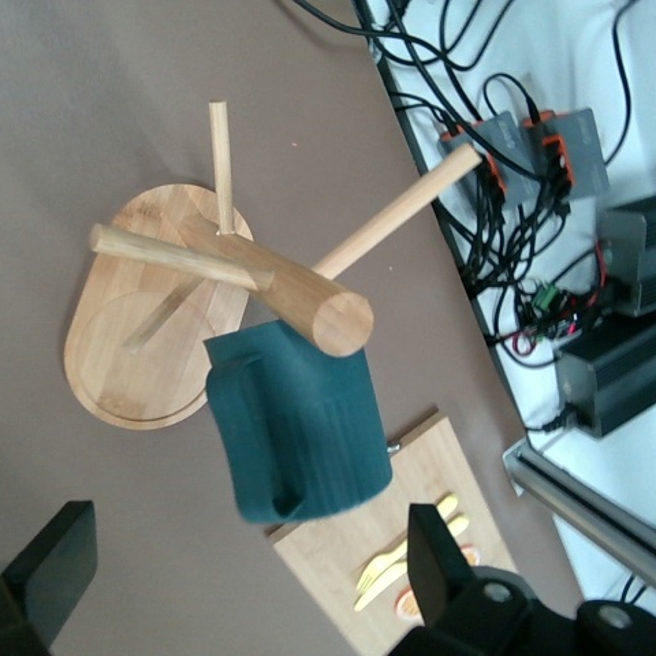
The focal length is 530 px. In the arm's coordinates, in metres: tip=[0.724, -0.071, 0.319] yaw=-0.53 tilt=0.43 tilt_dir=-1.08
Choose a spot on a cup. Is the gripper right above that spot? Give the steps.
Cup: pixel (301, 429)
Spot straight below the gripper: (136, 307)
Gap right in the image ≈ 0.045 m
Gap up in the image ≈ -0.006 m
Image right, in the arm's axes = (cos(yaw), sin(yaw)) = (cos(-0.53), sin(-0.53)) = (0.863, -0.506)
Image up, in the arm's axes = (-sin(yaw), cos(yaw)) = (0.506, 0.863)
Move = gap right · image right + gap up · image up = 0.045 · (0.863, -0.506) + (-0.006) · (0.506, 0.863) = (0.036, -0.028) m
Goal = tip + move = (0.724, -0.071) + (0.036, -0.028) = (0.760, -0.099) m
Distance to move = √(0.036² + (-0.028)²) = 0.046 m
Lined up (within 0.02 m)? 0.046 ≥ 0.02, so no
